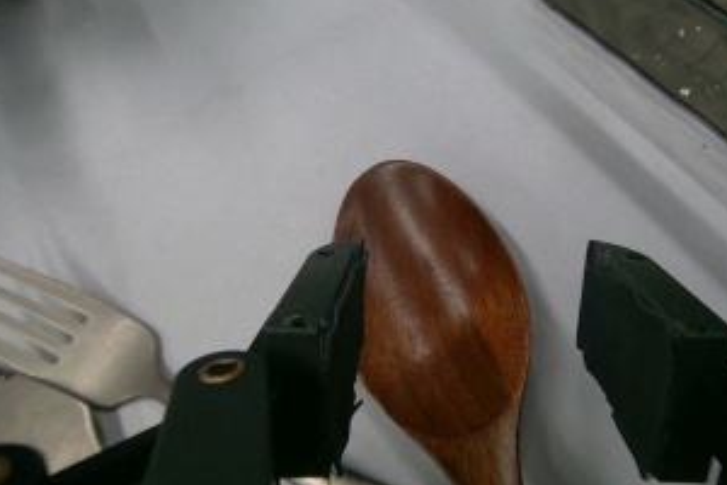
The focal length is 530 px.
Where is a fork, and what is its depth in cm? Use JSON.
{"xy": [98, 360], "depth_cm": 13.4}
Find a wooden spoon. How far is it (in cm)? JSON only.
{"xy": [444, 355], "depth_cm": 9.3}
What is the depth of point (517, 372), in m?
0.09
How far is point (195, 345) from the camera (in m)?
0.13
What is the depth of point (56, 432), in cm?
12.3
